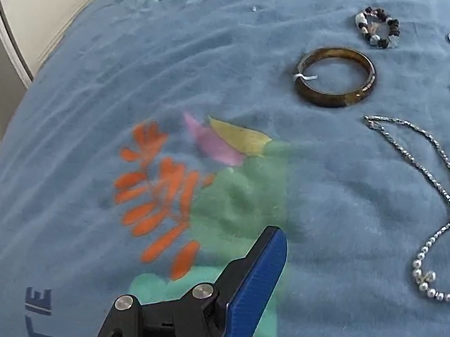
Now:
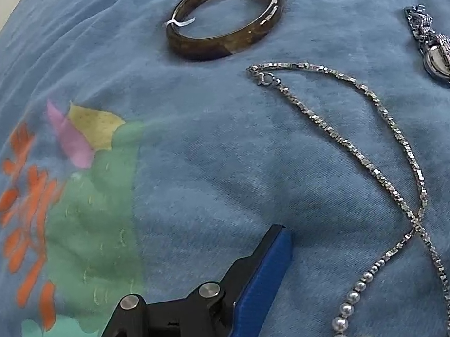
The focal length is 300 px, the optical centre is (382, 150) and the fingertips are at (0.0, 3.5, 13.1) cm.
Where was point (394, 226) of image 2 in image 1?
[446, 213]
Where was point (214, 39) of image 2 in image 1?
[336, 95]
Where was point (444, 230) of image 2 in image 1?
out of view
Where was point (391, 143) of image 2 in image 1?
[445, 168]
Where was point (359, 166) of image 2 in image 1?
[428, 180]
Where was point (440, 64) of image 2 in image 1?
out of view
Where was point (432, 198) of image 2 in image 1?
out of view
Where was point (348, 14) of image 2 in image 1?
[418, 87]
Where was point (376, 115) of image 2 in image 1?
[436, 152]
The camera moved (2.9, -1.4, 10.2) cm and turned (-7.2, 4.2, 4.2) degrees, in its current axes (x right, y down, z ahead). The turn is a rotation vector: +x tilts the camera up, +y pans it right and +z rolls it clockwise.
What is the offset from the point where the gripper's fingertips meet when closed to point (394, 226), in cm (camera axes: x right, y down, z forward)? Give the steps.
Match in image 1: (446, 213)
Lens distortion: small
With the camera's turn undone = (446, 213) rotated by (7.2, -4.2, -4.2) degrees = (425, 170)
Shift in y = 170 - 226 = -56 px
Pixels from centre = 170 - 150 = 20 px
Depth = (focal length * move down - pixels from centre * move ahead) / shift = (300 * (-1.4) - 20 * 10.2) / (-56) = (-420 - 204) / (-56) = -624 / (-56) = 11.1 cm
Right of the camera = (x - centre x) * depth / focal length = (394 - 382) * 11.1 / 300 = 0.4 cm
Down from the camera = (y - centre y) * depth / focal length = (226 - 150) * 11.1 / 300 = 2.8 cm
Offset = (right, down, depth) - fingertips = (0.4, 2.8, 11.1) - (0.0, 3.5, 13.1) = (0.4, -0.7, -2.0) cm
Would the fingertips close on that exact spot? maybe
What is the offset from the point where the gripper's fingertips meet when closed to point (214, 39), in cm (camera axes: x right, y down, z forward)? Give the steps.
Match in image 1: (336, 95)
Lens distortion: too large to triangulate
Depth ~ 13.4 cm
Right of the camera ~ -9.0 cm
Down from the camera ~ -5.9 cm
Offset = (right, down, depth) - fingertips = (-9.0, -5.9, 13.4) - (0.0, 3.5, 13.1) = (-9.0, -9.4, 0.3) cm
Would the fingertips close on that exact spot? no
